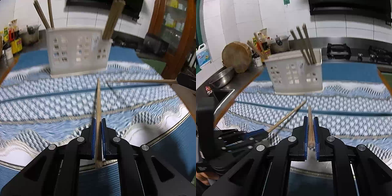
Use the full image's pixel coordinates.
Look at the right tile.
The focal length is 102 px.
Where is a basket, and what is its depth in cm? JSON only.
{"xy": [295, 74], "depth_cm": 32.3}
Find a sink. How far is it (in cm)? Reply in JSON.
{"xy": [222, 94], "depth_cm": 50.7}
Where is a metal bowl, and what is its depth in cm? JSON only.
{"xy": [222, 77], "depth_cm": 57.5}
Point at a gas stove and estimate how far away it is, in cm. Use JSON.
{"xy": [359, 54], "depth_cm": 66.0}
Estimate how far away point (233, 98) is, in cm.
43.2
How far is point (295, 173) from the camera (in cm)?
16.5
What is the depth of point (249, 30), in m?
0.778
